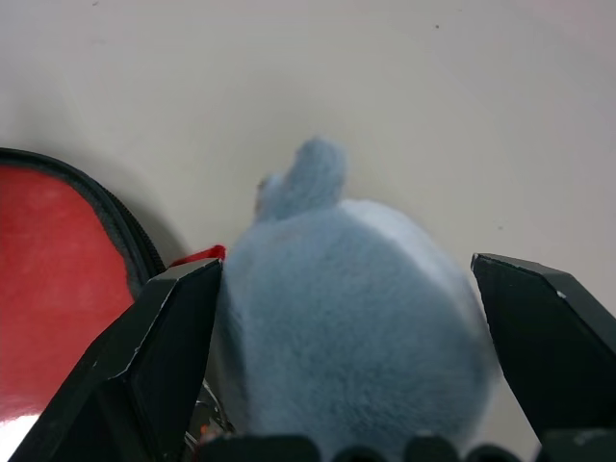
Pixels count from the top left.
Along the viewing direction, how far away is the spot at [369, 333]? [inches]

Its depth is about 3.1 inches.

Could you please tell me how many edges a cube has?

A cube has twelve edges.

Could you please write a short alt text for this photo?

A soft plush object sits between dark gripper fingers on a pale surface, beside a red item with black trim.

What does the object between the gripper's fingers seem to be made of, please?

It seems to be made of soft, fuzzy plush fabric.

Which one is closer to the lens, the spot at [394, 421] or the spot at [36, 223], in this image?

It's the spot at [394, 421].

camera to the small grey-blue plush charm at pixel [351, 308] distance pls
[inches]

I'd estimate 3.1 inches.

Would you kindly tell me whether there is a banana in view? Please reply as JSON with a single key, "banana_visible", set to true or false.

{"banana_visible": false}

